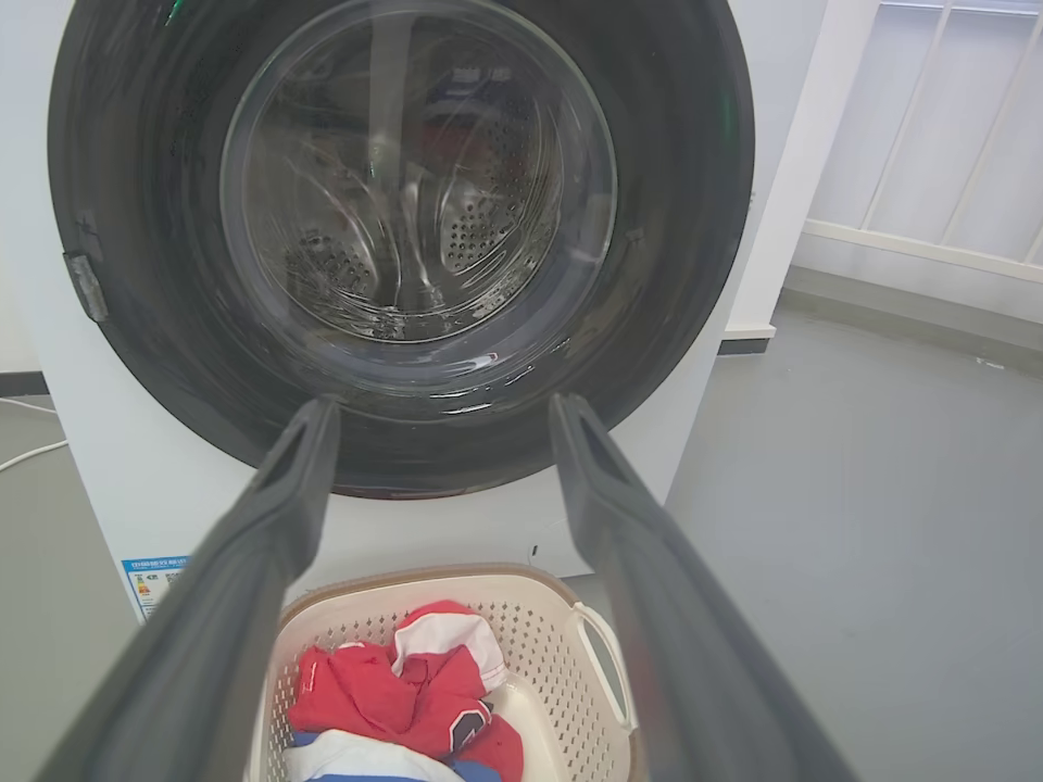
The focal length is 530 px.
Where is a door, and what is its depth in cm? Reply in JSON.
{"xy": [136, 229], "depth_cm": 35.6}
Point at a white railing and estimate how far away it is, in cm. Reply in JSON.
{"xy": [985, 261], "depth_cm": 145.4}
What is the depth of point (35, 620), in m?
0.62
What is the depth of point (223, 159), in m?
0.38
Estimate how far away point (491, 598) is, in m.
0.55
